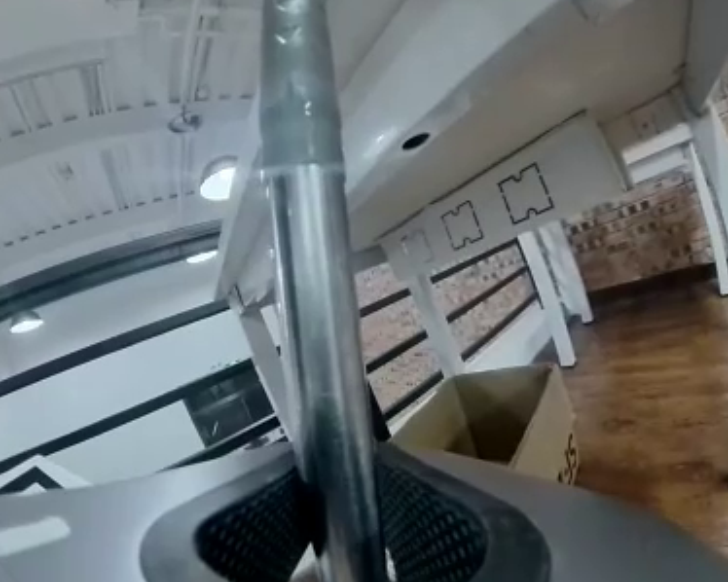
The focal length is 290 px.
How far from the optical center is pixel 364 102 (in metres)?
0.120

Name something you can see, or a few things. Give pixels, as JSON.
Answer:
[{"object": "handle", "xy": [310, 298]}]

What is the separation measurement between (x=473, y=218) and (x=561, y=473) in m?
0.512

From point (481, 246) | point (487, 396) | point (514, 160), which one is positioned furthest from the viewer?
point (487, 396)

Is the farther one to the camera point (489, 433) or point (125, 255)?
point (489, 433)

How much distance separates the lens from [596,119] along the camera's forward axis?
0.302 m

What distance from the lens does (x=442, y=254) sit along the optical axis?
53.9 cm

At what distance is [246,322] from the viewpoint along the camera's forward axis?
1.755ft

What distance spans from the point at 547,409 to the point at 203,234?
858 millimetres

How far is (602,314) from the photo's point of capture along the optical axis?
1304 millimetres

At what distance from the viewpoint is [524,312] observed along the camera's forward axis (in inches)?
57.34

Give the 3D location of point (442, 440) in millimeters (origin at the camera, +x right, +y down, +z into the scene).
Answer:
(206, 386, 698)

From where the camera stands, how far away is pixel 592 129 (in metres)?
0.273

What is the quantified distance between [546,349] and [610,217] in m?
0.807

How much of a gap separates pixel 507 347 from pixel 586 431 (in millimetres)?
607

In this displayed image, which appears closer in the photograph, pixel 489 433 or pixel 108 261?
pixel 108 261

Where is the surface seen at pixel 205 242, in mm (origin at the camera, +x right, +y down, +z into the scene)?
(-406, -127, 696)

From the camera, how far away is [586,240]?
1427mm
